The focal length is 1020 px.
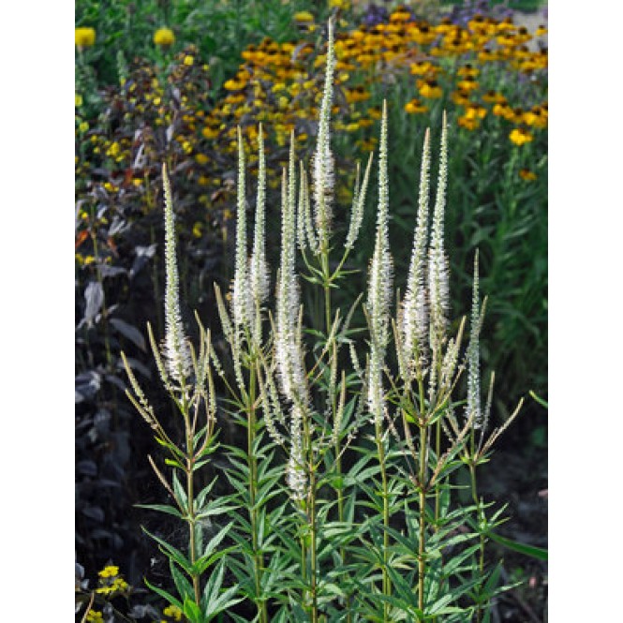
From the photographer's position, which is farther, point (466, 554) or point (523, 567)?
point (523, 567)

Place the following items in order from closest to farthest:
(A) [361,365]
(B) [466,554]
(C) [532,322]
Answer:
(B) [466,554] < (A) [361,365] < (C) [532,322]

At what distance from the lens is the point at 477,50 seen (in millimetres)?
4957

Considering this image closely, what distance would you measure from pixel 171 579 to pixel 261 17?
2.91m

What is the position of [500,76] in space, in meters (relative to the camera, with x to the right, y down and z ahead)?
(0.99, -1.24, 5.38)

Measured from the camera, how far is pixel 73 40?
4.21 m

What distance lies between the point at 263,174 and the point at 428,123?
2518 mm

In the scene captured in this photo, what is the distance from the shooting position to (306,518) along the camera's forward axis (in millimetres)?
2584

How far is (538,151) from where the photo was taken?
4.97 metres

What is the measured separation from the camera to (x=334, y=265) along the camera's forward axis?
427cm

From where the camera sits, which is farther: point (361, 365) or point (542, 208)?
point (542, 208)

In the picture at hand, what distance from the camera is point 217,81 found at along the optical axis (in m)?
4.85

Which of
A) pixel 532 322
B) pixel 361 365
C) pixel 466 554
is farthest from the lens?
pixel 532 322

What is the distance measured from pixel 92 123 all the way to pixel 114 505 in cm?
178

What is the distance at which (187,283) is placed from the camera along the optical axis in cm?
409

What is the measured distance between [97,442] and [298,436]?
1599 millimetres

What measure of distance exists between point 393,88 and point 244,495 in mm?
2860

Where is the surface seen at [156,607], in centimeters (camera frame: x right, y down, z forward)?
(-56, 107, 369)

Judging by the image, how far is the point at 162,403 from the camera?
12.8ft

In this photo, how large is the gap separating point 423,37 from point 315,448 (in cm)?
295

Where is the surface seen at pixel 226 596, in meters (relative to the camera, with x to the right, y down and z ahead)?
(-0.22, 0.73, 2.64)

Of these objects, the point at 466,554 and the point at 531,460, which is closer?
the point at 466,554

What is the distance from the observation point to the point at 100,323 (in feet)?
12.9
